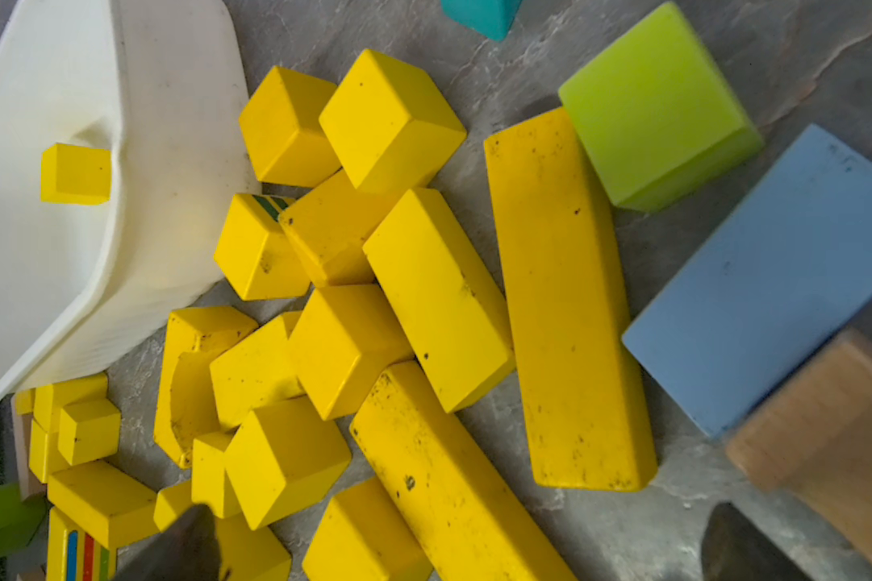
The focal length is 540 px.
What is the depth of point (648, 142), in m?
0.12
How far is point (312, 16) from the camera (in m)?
0.23
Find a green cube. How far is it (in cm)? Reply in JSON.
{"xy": [656, 105], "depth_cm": 11.4}
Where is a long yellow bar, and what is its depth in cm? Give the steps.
Position in the image: (472, 532)
Endpoints: (430, 559), (516, 497)
Apparent span = sqrt((516 - 430)**2 + (559 - 497)**2) = 106 px
True span ~ 3.2 cm
Distance from the camera = focal length * true span / apparent span = 540 * 3.2 / 106 = 16.3 cm
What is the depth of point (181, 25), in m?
0.22
